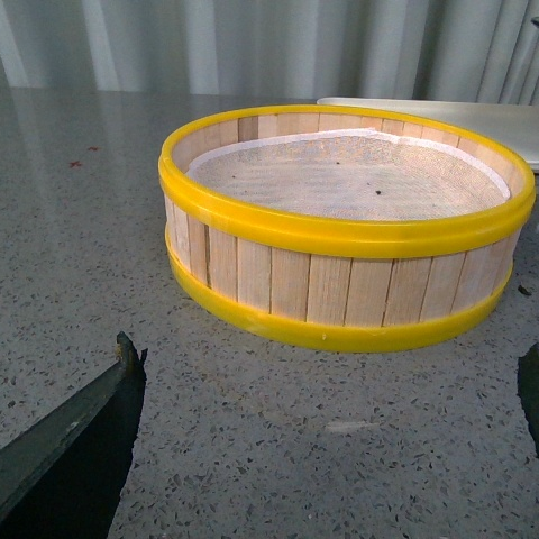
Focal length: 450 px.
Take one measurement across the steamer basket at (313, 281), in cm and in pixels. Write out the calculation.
Real span ≈ 17.7 cm
Opposite edges: (168, 215), (516, 242)
Span in the image = √((516 − 168)² + (242 − 215)²) = 349 px
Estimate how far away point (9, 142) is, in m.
0.462
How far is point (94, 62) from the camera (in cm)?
68.6
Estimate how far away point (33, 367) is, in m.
0.195
